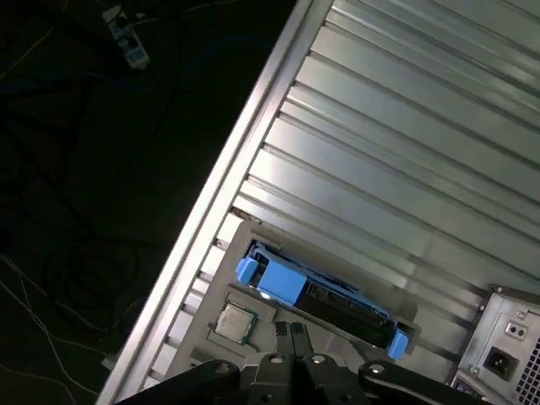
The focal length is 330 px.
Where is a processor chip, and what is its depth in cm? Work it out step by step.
Pixel: (234, 321)
Edge pixels: (219, 316), (249, 330)
Span in pixels = √((249 - 219)² + (330 - 316)²) = 33 px
Physical span ≈ 3.4 cm
Distance = focal length · physical span / span in pixels = 330 · 3.4 / 33 = 34.0 cm
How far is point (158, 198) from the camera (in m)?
1.19
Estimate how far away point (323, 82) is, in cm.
38.0
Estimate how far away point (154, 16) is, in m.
1.22
